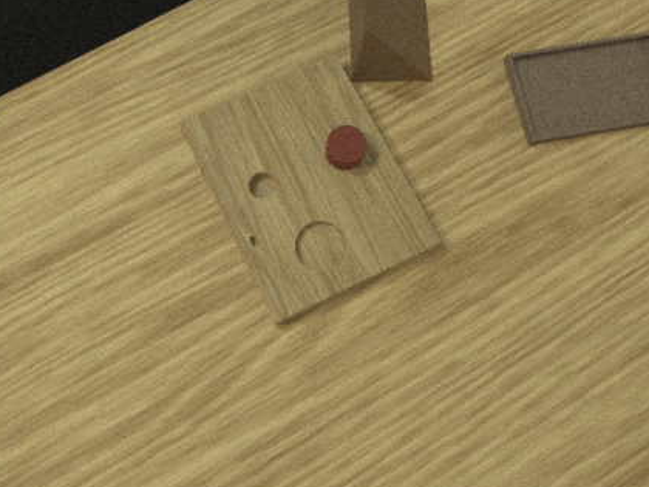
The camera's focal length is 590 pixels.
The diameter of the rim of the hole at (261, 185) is 24 millimeters.
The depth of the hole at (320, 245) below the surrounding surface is 7 millimeters.
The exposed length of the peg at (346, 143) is 20 millimeters.
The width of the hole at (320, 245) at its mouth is 44 millimeters.
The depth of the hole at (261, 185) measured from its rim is 10 millimeters.
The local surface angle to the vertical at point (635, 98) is 90 deg.
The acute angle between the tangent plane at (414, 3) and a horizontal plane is 49 deg.
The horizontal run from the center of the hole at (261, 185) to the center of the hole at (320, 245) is 74 millimeters.
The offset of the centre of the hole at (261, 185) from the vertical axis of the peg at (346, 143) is 79 millimeters.
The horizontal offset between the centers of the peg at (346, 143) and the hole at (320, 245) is 88 millimeters.
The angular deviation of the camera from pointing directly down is 14 deg.
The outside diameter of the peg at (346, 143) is 34 millimeters.
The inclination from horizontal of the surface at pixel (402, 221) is 0 deg.
